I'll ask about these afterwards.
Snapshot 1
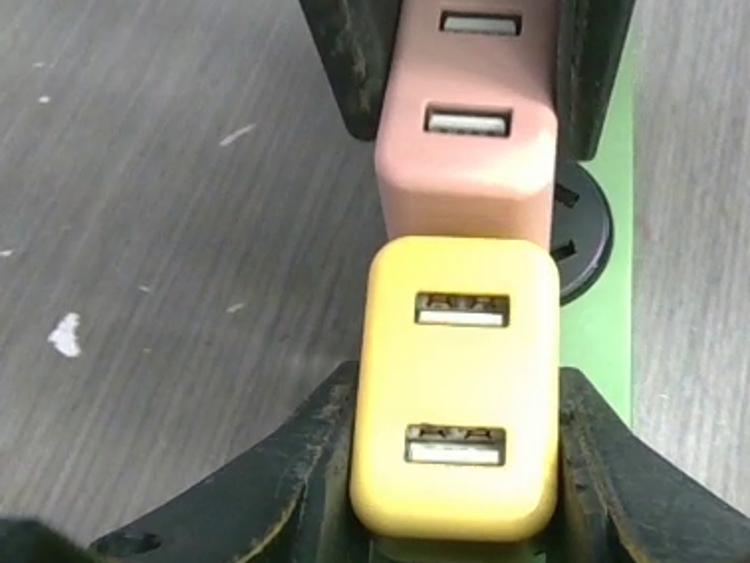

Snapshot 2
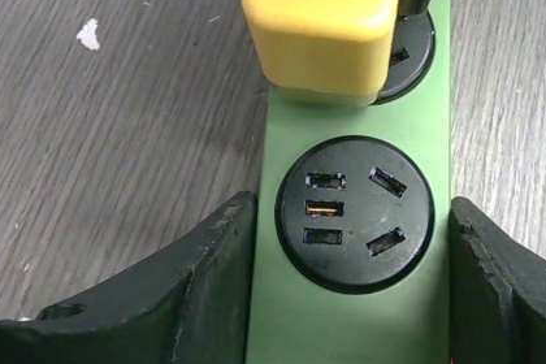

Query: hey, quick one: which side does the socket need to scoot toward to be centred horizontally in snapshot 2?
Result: left
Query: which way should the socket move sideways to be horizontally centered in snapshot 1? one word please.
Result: left
